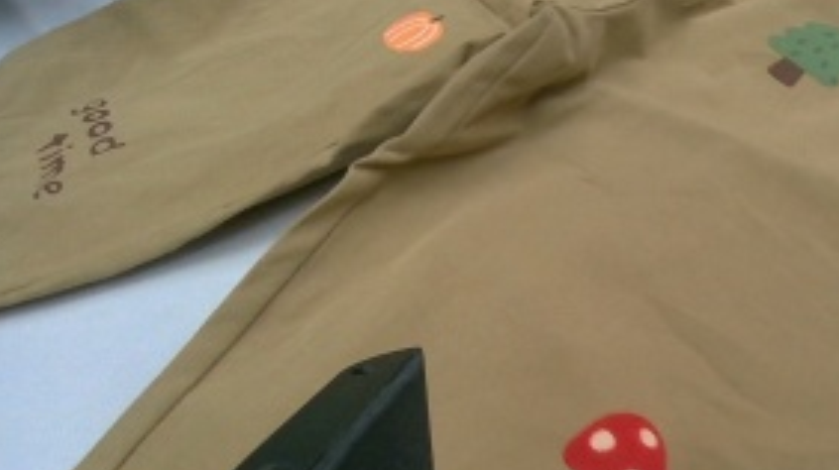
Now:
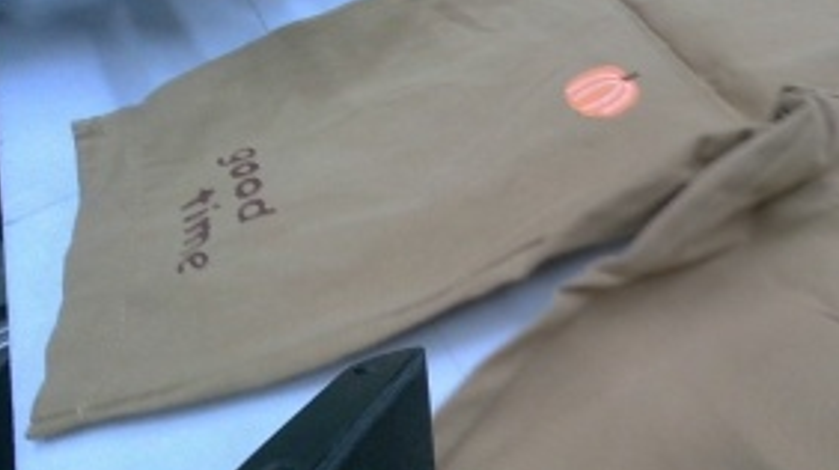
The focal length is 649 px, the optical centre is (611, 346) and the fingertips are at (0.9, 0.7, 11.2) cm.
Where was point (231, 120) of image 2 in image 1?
[83, 78]
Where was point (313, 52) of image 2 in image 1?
[160, 17]
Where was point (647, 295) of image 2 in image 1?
[438, 176]
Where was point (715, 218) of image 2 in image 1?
[480, 104]
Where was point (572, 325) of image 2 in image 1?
[373, 197]
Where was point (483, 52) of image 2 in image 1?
[315, 10]
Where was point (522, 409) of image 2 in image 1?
[333, 264]
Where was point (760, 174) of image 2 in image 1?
[512, 66]
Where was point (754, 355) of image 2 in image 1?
[520, 210]
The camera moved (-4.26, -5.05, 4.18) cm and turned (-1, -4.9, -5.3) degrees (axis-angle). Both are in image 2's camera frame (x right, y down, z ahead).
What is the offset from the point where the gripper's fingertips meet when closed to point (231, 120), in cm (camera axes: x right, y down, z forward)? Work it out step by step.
Match in image 1: (83, 78)
Lens distortion: small
With the camera's turn undone = (83, 78) rotated by (1, 4.9, 5.3) degrees = (191, 39)
Shift in y = 39 - 120 = -81 px
Pixels from centre = 39 - 346 = -307 px
Depth = (focal length * move down - pixels from centre * move ahead) / shift = (649 * (-5.05) - (-307) * 4.18) / (-81) = (-3277.45 - (-1283.26)) / (-81) = -1994.19 / (-81) = 24.6 cm
Right of the camera ≈ -14.5 cm
Down from the camera ≈ -8.7 cm
Offset = (right, down, depth) - fingertips = (-14.5, -8.7, 24.6) - (0.9, 0.7, 11.2) = (-15.4, -9.4, 13.4) cm
Between the fingers? no
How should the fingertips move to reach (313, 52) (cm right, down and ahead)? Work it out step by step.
Match in image 1: (160, 17)
Lens distortion: small
With the camera's turn undone = (160, 17) rotated by (1, 4.9, 5.3) degrees = (265, -16)
Shift in y = -16 - 52 = -68 px
Pixels from centre = -16 - 346 = -362 px
Depth = (focal length * move down - pixels from centre * move ahead) / shift = (649 * (-5.05) - (-362) * 4.18) / (-68) = (-3277.45 - (-1513.16)) / (-68) = -1764.29 / (-68) = 25.9 cm
Right of the camera = (x - centre x) * depth / focal length = (313 - 611) * 25.9 / 649 = -11.9 cm
Down from the camera = (y - centre y) * depth / focal length = (52 - 346) * 25.9 / 649 = -11.7 cm
Offset = (right, down, depth) - fingertips = (-11.9, -11.7, 25.9) - (0.9, 0.7, 11.2) = (-12.8, -12.4, 14.7) cm
Between the fingers? no
